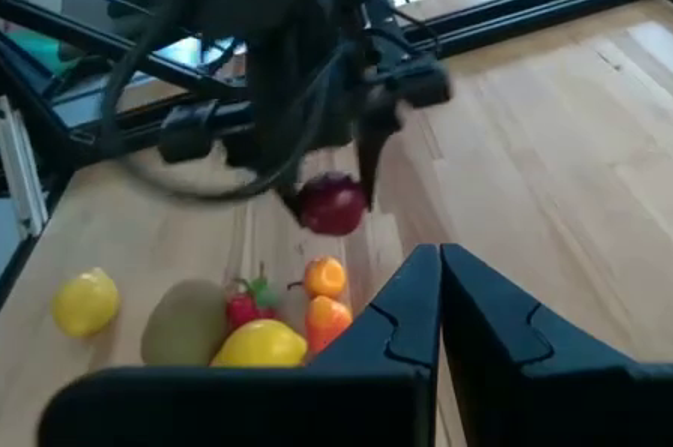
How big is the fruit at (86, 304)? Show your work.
True span ≈ 4.3 cm
Opposite edges: (65, 283), (106, 324)
Span in the image = √((106 − 65)² + (324 − 283)²) = 58 px
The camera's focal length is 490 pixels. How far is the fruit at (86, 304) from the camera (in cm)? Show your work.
Depth = focal length × true span / span in the image = 490 × 4.3 / 58 = 36.3 cm
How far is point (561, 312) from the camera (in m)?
0.304
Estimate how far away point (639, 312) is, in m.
0.293
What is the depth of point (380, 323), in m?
0.068
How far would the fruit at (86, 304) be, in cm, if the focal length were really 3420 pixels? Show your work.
Depth = focal length × true span / span in the image = 3420 × 4.3 / 58 = 253.6 cm
